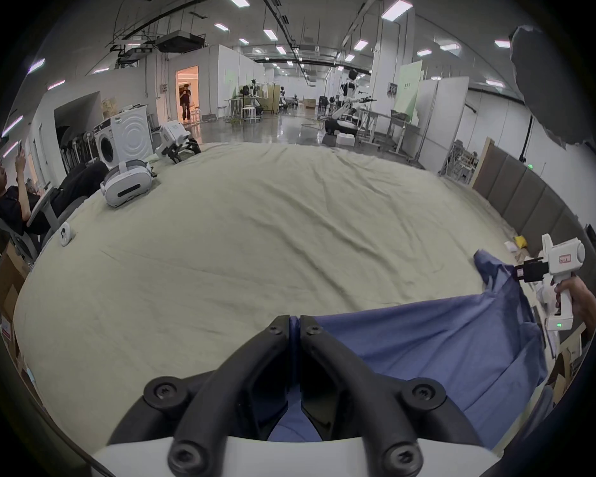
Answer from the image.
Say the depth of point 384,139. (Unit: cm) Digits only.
390.9
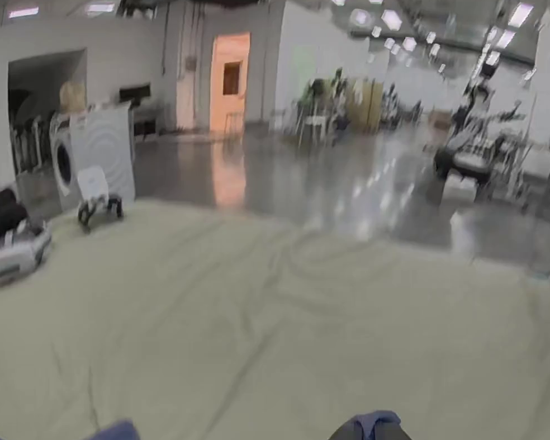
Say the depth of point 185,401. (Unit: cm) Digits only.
36.5
